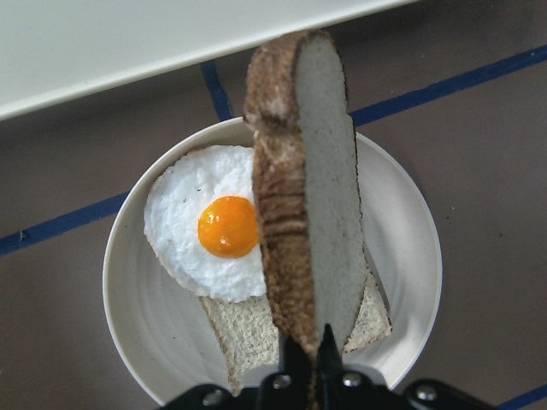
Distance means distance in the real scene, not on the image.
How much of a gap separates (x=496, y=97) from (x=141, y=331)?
26.8cm

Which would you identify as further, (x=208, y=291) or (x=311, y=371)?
(x=208, y=291)

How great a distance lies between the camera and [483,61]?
10.08 inches

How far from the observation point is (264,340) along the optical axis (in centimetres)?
24.1

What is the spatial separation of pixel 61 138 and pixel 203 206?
0.095 meters

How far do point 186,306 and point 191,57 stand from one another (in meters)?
0.149

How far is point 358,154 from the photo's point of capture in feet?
0.753

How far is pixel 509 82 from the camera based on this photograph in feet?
0.852

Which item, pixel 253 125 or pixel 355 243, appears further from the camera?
pixel 355 243

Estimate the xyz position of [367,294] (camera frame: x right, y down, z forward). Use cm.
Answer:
(5.7, 5.5, 24.4)

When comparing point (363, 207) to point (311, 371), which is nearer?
point (311, 371)

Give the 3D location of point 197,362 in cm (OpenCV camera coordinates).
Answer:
(-4.9, 9.9, 24.9)

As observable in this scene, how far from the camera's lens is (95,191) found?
0.238 m

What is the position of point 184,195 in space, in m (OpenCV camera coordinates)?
(-0.050, -0.005, 0.219)

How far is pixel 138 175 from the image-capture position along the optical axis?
0.786ft

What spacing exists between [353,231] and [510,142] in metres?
0.171

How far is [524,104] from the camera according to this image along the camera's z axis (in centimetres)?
26.3

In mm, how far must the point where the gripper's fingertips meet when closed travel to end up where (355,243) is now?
47

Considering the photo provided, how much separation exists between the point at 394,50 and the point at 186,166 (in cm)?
14.7

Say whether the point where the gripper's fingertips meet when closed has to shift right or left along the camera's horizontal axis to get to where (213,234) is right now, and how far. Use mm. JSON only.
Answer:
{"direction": "left", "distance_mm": 45}

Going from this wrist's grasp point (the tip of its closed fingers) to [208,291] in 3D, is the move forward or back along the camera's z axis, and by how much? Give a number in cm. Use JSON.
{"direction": "forward", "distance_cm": 6.7}

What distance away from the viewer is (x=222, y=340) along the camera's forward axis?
0.782 ft

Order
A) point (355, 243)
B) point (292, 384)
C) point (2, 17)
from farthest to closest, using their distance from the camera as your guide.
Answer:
point (2, 17) → point (355, 243) → point (292, 384)

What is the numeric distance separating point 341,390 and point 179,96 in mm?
188

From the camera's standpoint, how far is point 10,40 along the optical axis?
0.724ft

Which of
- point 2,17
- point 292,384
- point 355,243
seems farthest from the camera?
point 2,17

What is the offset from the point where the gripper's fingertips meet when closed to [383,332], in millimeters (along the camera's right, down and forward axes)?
(55, 22, 86)
